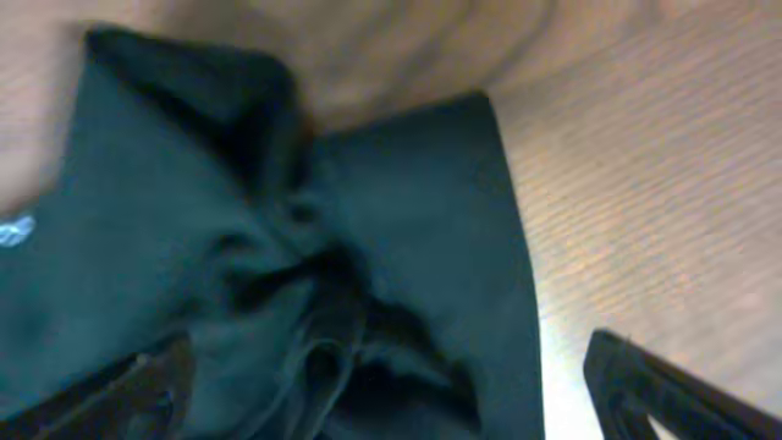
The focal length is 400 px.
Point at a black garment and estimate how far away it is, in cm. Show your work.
Location: (324, 251)
Edge pixels: (33, 232), (522, 236)
Apparent size = sqrt((522 - 33)^2 + (236 - 232)^2) = 489 px
Physical size: about 20.8 cm
Depth = focal length * physical size / apparent size = 400 * 20.8 / 489 = 17.0 cm
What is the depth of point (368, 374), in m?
0.176
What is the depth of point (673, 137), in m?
0.153
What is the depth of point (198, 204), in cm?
15.5
